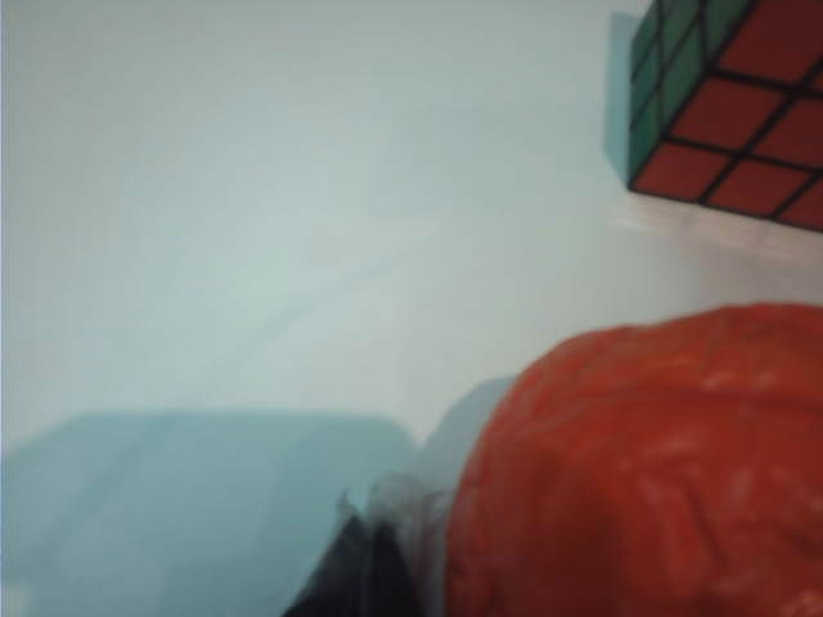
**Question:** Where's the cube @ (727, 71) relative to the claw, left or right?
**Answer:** right

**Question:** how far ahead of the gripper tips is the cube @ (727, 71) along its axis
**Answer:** 6.0 cm

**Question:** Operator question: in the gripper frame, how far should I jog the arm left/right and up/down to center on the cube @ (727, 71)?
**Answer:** 6.9 cm right, 6.4 cm up

